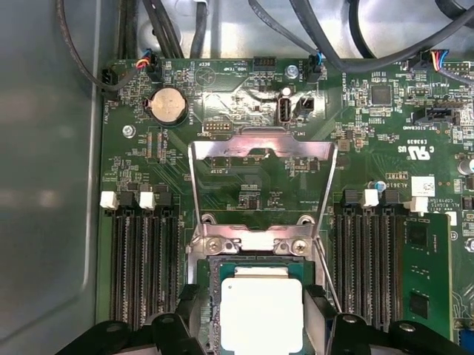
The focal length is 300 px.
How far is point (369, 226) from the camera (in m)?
0.160
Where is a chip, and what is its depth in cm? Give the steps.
Position in the image: (381, 92)
Edge pixels: (371, 95), (390, 95)
Span in pixels = 390 − 371 = 19 px
Real span ≈ 1.1 cm
Depth = focal length × real span / span in pixels = 300 × 1.1 / 19 = 17.4 cm
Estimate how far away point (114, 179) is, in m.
0.169
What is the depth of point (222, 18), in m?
0.189
